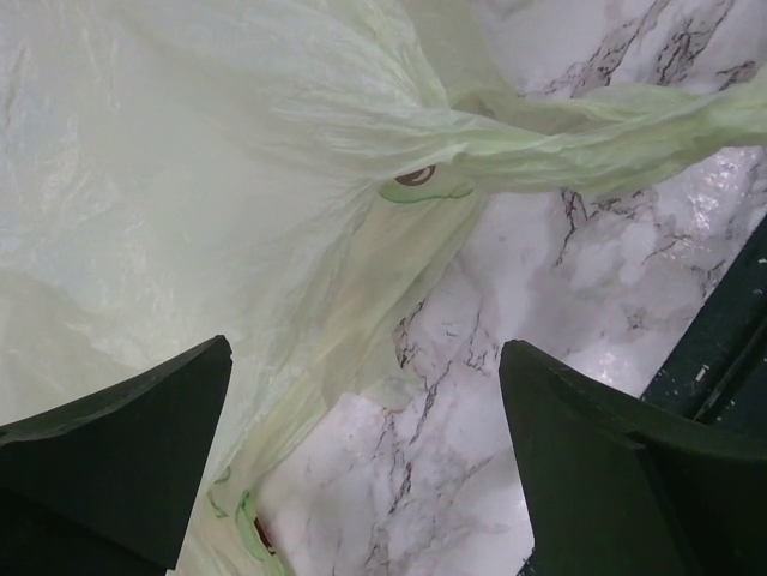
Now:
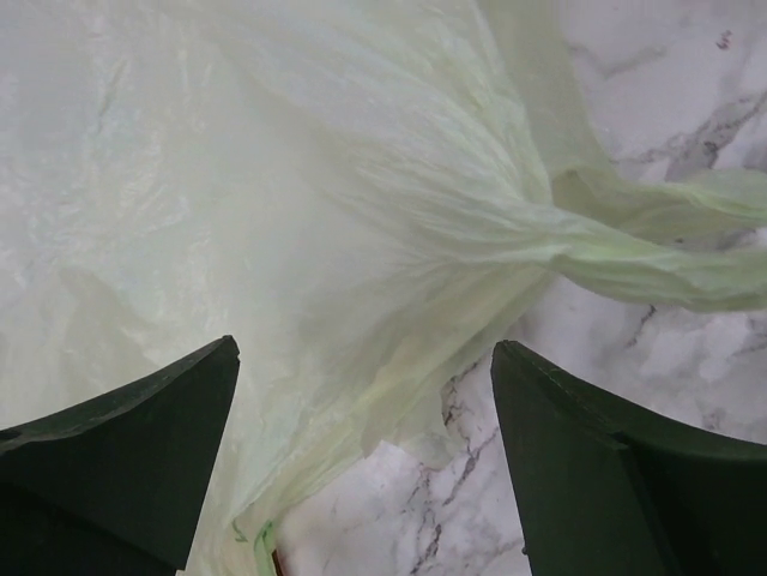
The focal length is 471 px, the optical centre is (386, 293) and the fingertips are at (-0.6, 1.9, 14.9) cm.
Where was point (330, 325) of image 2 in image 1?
[273, 276]
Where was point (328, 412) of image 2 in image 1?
[286, 367]
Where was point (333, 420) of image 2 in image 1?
[292, 375]
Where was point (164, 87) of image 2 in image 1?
[71, 70]
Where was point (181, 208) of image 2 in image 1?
[109, 193]
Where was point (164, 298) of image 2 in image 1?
[106, 286]
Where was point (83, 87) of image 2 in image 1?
out of view
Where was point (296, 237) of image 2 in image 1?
[229, 198]
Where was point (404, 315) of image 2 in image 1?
[339, 247]
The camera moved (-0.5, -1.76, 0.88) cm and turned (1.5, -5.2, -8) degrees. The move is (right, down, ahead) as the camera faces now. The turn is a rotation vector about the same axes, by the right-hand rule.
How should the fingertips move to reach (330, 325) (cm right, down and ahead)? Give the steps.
Same point in image 1: (273, 276)
Lens distortion: small
With the camera's turn undone = (273, 276) rotated by (-1.5, 5.2, 8) degrees = (320, 276)
Disparity in y = 276 - 325 = -49 px
Pixels from centre = 276 - 293 = -17 px
Depth = (focal length × move down - pixels from centre × move ahead) / disparity = (471 × (-1.76) - (-17) × 0.88) / (-49) = (-828.96 - (-14.96)) / (-49) = -814 / (-49) = 16.6 cm
Right of the camera = (x - centre x) × depth / focal length = (330 - 386) × 16.6 / 471 = -2.0 cm
Down from the camera = (y - centre y) × depth / focal length = (325 - 293) × 16.6 / 471 = 1.1 cm
Offset = (right, down, depth) - fingertips = (-2.0, 1.1, 16.6) - (-0.6, 1.9, 14.9) = (-1.4, -0.8, 1.7) cm
Between the fingers? no
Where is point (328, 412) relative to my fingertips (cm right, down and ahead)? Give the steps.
Same point in image 1: (286, 367)
Lens distortion: small
With the camera's turn undone = (286, 367) rotated by (-1.5, 5.2, 8) degrees = (319, 367)
Disparity in y = 367 - 412 = -45 px
Pixels from centre = 367 - 293 = 74 px
Depth = (focal length × move down - pixels from centre × move ahead) / disparity = (471 × (-1.76) - 74 × 0.88) / (-45) = (-828.96 - 65.12) / (-45) = -894.08 / (-45) = 19.9 cm
Right of the camera = (x - centre x) × depth / focal length = (328 - 386) × 19.9 / 471 = -2.5 cm
Down from the camera = (y - centre y) × depth / focal length = (412 - 293) × 19.9 / 471 = 5.0 cm
Offset = (right, down, depth) - fingertips = (-2.5, 5.0, 19.9) - (-0.6, 1.9, 14.9) = (-1.9, 3.1, 5.0) cm
Between the fingers? no
